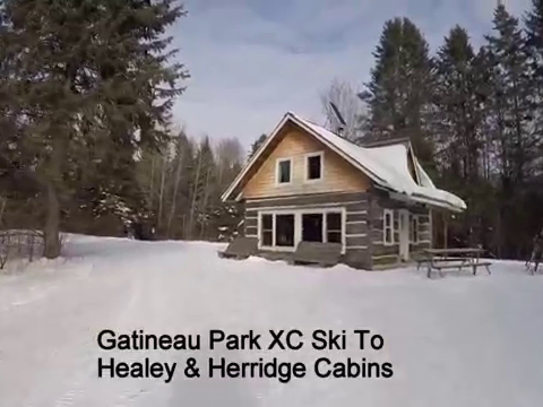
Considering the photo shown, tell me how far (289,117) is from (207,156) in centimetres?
2223

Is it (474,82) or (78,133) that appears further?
(474,82)

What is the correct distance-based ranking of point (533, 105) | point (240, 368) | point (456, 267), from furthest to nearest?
point (533, 105), point (456, 267), point (240, 368)

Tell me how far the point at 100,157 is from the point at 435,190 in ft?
36.1

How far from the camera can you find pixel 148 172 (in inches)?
1297

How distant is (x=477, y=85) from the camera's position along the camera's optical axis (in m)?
24.4

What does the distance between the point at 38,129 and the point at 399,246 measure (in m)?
10.5

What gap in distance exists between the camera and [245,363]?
13.2 ft

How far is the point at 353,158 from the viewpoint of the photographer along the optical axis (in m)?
12.3

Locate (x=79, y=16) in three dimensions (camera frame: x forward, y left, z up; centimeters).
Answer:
(1180, 486, 475)

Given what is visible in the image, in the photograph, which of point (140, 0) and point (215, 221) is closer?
point (140, 0)

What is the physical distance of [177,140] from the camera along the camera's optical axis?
15.4 meters

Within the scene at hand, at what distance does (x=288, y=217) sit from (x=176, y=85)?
5699mm

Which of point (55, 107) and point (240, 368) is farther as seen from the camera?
point (55, 107)

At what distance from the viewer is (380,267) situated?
12.7m

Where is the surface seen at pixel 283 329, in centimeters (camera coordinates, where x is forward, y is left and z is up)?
(506, -14, -139)

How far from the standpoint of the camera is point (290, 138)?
14.7m

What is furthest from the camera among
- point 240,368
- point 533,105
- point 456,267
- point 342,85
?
point 342,85

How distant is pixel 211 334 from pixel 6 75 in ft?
33.1

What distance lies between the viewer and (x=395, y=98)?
2680 cm

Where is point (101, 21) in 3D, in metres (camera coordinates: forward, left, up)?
(11.76, 4.29, 4.61)

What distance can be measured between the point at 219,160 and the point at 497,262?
25689 millimetres

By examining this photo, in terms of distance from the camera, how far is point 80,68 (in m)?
12.6
